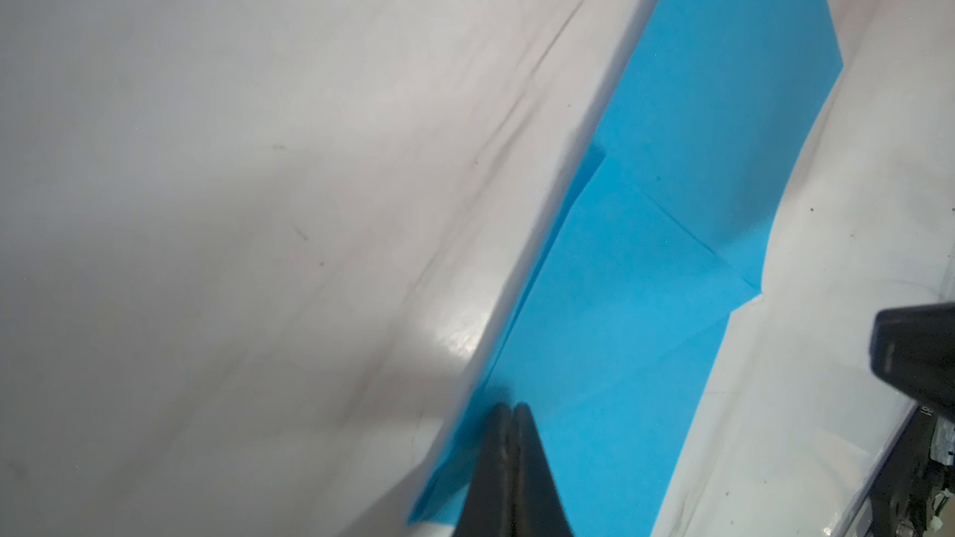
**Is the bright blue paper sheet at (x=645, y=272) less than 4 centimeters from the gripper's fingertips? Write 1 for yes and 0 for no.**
0

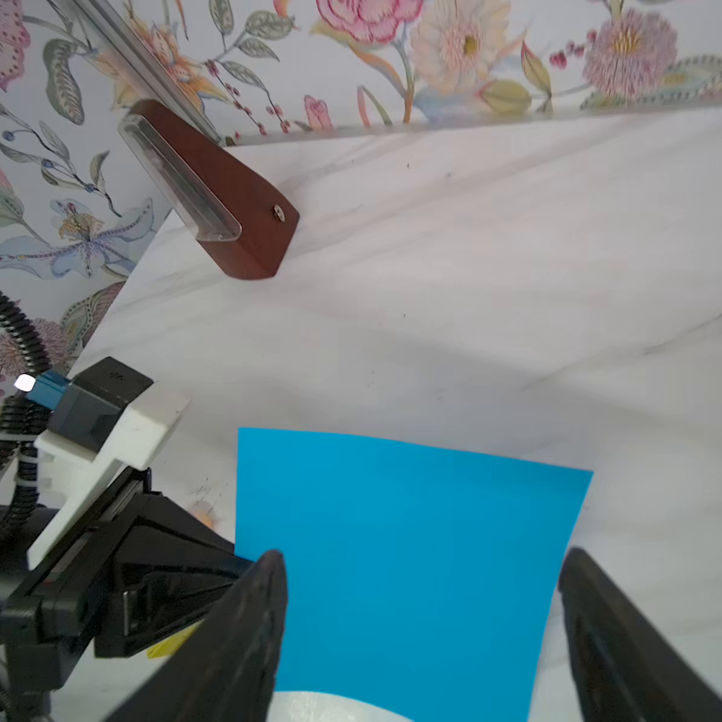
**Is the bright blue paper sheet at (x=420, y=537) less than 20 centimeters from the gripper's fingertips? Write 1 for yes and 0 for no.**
1

